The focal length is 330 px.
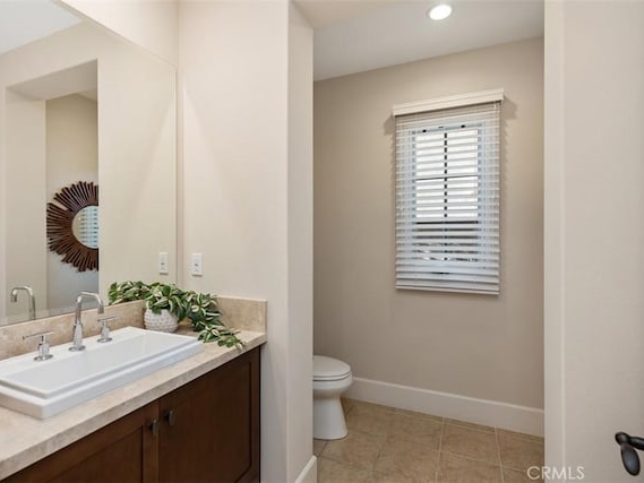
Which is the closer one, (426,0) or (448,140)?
(426,0)

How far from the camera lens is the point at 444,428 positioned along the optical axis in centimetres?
226

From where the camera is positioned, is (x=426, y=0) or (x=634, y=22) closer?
(x=634, y=22)

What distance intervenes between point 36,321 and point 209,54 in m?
1.45

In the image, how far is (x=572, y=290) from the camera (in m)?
0.98

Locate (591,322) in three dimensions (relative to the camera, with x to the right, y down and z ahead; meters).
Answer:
(0.80, 0.24, 0.95)

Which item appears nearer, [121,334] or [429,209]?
[121,334]

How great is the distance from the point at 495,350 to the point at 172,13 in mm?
2858

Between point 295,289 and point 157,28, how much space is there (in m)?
1.51

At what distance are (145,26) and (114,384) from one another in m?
1.64

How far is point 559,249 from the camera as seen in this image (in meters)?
1.00

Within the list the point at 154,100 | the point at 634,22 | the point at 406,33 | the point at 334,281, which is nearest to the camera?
the point at 634,22

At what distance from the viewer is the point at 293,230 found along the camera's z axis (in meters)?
1.59

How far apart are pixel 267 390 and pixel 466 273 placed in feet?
5.06

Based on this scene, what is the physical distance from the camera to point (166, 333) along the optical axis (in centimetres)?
155

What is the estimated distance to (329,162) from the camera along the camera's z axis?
108 inches

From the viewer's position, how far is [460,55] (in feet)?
7.59

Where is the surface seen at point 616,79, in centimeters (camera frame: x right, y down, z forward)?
(84, -46, 92)

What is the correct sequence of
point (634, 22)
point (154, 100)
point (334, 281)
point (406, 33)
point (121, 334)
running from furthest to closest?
point (334, 281), point (406, 33), point (154, 100), point (121, 334), point (634, 22)

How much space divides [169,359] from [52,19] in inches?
55.6

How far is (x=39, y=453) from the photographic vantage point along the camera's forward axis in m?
0.76

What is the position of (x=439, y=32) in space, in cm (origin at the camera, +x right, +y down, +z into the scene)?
(76, -136, 211)

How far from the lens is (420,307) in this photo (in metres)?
2.46
